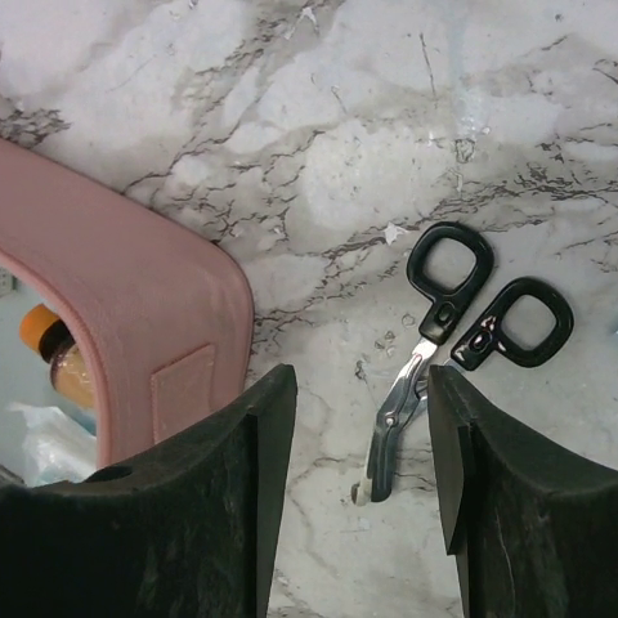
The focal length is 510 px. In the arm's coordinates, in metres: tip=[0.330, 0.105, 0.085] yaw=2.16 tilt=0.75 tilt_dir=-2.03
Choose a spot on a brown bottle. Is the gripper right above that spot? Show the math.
Brown bottle: pixel (43, 331)
Spot straight below the gripper: (432, 319)
Error right in the image: about -0.189 m
Error up in the image: about -0.016 m
Image right, in the arm's axes = (cos(yaw), sin(yaw)) = (cos(2.16), sin(2.16)) = (-0.556, 0.831)
Image up, in the arm's axes = (-sin(yaw), cos(yaw)) = (-0.831, -0.556)
Move = error right * image right + error up * image up = -0.189 * (-0.556, 0.831) + (-0.016) * (-0.831, -0.556) = (0.118, -0.148) m
Goal = tip + move = (0.330, 0.105) + (0.118, -0.148) = (0.448, -0.043) m
Distance to move = sqrt(0.118^2 + (-0.148)^2) = 0.189 m
Lined up (within 0.02 m)? 0.189 >= 0.02, so no
